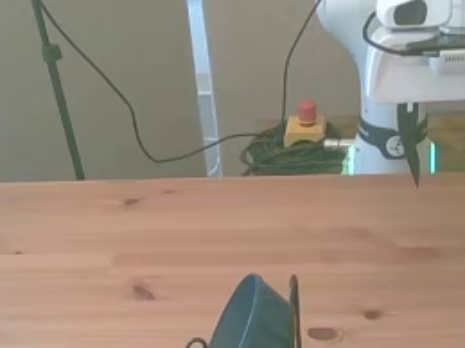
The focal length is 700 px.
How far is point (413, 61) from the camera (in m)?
0.704
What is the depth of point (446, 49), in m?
0.697
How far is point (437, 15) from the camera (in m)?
0.662
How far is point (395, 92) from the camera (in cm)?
71.5
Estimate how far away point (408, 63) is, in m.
0.705
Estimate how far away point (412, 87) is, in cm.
71.3
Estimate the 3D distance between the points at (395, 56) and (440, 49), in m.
0.045
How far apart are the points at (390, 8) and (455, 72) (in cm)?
9.4
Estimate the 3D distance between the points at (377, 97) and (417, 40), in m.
0.070
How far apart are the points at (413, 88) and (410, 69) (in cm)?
2.1
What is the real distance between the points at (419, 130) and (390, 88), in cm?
5.8
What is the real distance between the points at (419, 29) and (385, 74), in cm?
5.7
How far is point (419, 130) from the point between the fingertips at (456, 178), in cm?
7.8
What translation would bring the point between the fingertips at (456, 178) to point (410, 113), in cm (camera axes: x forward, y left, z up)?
-4.4, 5.9, 6.4
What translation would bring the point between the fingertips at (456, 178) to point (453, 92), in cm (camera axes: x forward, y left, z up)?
-6.3, 1.9, 8.3
